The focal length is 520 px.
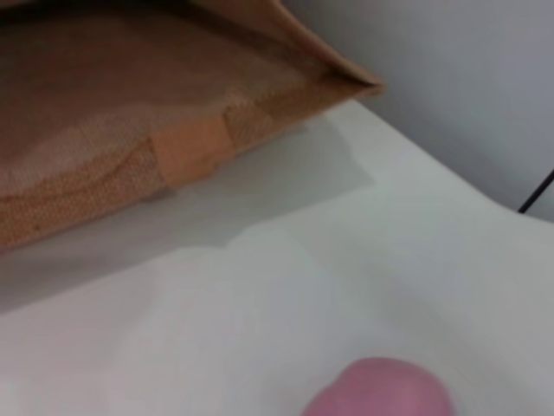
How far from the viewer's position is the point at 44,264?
24.5 centimetres

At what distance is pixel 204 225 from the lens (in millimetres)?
271

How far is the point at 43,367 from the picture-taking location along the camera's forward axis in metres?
0.21

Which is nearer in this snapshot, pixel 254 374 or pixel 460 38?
pixel 254 374

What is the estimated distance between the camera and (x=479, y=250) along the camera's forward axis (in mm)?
288

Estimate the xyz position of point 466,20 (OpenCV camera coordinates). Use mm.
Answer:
(111, -114, 320)

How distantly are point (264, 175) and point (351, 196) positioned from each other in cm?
5.1

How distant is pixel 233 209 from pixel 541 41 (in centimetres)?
19.5

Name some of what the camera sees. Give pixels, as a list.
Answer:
- peach [381, 391]

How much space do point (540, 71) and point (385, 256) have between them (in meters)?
0.14

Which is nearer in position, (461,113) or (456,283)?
(456,283)

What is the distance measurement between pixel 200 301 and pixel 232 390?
0.145 feet

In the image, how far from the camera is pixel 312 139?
32.6 cm

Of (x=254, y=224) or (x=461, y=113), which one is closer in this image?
(x=254, y=224)

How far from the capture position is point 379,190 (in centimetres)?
30.6

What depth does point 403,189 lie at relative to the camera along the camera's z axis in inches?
12.18

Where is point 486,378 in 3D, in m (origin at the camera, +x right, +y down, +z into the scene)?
(0.092, 0.076, 0.239)

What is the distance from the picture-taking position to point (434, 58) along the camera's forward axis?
349mm
